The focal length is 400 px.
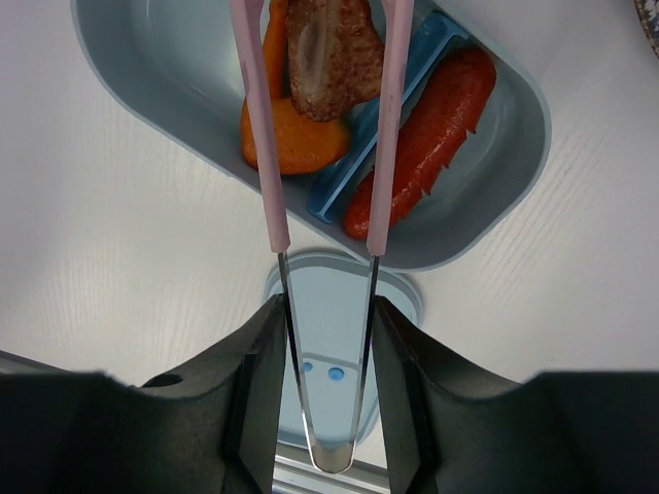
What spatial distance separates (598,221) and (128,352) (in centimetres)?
32.8

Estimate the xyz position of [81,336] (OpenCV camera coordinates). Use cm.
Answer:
(-19.1, 6.4, 30.3)

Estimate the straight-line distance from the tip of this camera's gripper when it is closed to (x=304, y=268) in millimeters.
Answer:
95

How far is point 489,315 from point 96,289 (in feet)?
0.867

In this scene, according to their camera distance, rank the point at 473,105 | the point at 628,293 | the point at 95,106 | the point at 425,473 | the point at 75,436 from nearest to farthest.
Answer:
the point at 75,436, the point at 425,473, the point at 473,105, the point at 95,106, the point at 628,293

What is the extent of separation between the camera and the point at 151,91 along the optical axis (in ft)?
0.590

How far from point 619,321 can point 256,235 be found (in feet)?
0.748

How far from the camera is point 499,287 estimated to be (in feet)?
0.795

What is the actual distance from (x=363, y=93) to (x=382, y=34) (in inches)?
1.22

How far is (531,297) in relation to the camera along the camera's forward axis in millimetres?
243

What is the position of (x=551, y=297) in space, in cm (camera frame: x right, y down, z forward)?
(13.1, 2.8, 24.2)

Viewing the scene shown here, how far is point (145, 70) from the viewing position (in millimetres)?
183

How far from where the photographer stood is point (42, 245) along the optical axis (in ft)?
0.856

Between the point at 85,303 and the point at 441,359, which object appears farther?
the point at 85,303

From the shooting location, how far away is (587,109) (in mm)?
185

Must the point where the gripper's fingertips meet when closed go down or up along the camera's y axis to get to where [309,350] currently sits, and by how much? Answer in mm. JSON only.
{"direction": "down", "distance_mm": 49}

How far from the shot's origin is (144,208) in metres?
0.239

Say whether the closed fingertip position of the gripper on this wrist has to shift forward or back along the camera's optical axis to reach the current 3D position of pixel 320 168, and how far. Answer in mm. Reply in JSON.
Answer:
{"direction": "forward", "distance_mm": 42}

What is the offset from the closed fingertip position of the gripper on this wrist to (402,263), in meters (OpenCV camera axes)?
(0.034, -0.013, 0.044)

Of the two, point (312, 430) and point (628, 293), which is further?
point (312, 430)

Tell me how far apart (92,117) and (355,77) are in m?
0.147

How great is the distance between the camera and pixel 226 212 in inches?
9.23

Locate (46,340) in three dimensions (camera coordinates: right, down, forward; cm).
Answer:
(-22.3, 6.9, 31.0)

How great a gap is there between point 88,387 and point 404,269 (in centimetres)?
16.6

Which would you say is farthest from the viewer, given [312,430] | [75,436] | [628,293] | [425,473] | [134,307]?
[312,430]

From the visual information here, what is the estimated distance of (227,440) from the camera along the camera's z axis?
2.51 inches

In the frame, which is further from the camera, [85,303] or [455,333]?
[85,303]
